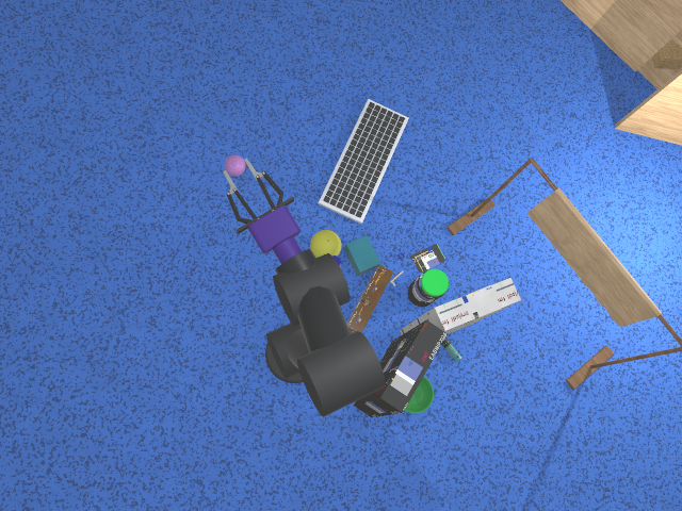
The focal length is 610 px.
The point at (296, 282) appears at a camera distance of 1.17m.
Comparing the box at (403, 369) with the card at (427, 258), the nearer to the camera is the box.
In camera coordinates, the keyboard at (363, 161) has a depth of 1.68m.
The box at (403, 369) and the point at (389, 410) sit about 0.10m from each other.
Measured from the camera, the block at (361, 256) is 1.57m away.
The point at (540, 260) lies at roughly 1.70m from the camera.
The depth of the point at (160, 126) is 1.63m.
